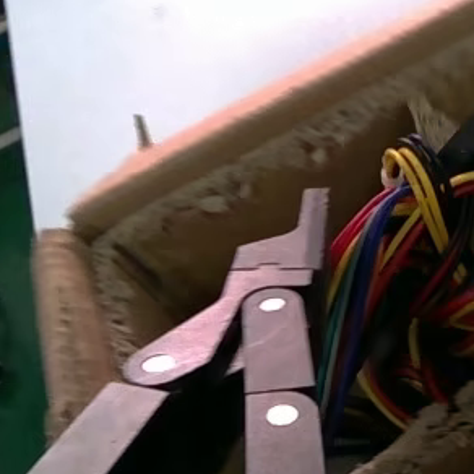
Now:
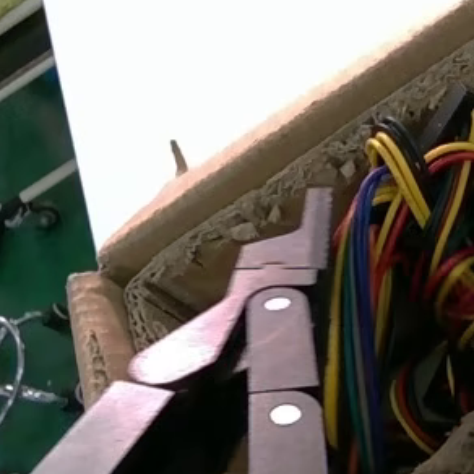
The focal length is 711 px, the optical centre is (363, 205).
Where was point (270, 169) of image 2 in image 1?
[244, 147]
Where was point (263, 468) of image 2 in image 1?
on the gripper
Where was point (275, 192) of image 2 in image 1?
[247, 169]
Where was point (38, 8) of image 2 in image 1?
out of view
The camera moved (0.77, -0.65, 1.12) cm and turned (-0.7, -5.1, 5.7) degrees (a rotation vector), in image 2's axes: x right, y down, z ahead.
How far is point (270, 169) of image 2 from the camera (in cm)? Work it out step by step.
In image 1: (244, 147)
Lens distortion: small
Corrected for the turn = (244, 147) rotated by (0.7, 5.1, -5.7) degrees = (303, 148)
Disparity in x = 303 - 270 = 33 px
Pixels from centre = 303 - 363 = -60 px
Depth = (focal length * move right - pixels from centre * move ahead) / disparity = (711 * 0.77 - (-60) * 1.12) / 33 = (547.47 - (-67.2)) / 33 = 614.67 / 33 = 18.6 cm
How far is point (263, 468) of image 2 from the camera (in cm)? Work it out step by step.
In image 1: it moves with the camera, so can't triangulate
Estimated depth ≈ 8.3 cm
